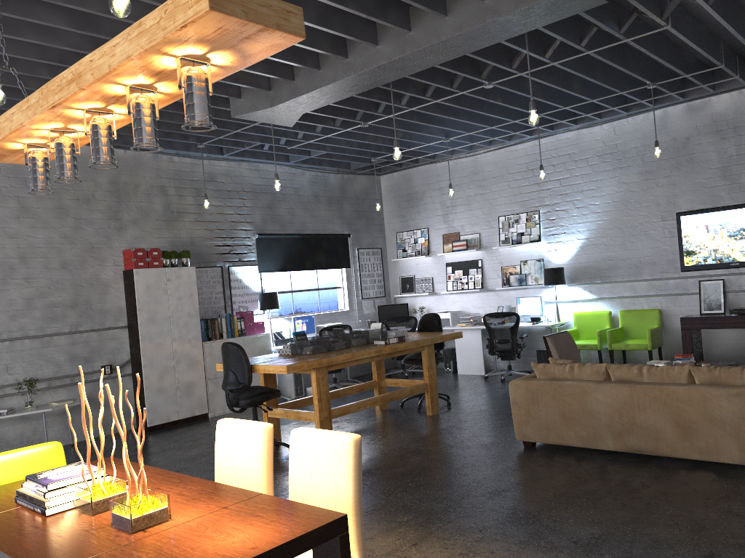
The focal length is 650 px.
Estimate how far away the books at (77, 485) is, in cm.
276.2
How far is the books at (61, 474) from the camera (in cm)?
276.2
